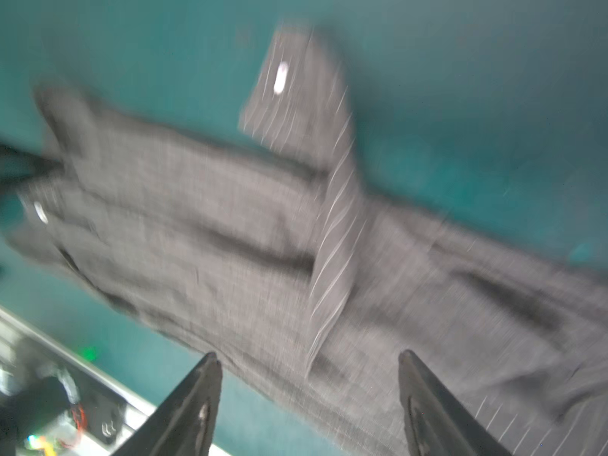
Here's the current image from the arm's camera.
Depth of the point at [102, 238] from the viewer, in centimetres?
32.2 cm
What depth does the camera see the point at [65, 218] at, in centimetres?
32.9 cm
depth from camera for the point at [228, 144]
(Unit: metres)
0.264 m
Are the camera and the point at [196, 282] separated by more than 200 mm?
Yes
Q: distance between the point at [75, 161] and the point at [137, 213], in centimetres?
11.1 cm
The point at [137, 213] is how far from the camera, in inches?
11.9 in
